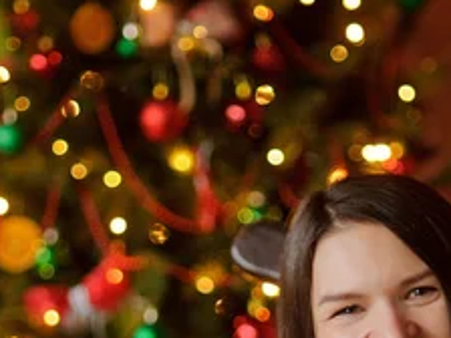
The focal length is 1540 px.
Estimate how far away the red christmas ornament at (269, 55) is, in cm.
234.4
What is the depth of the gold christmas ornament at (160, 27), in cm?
228.9
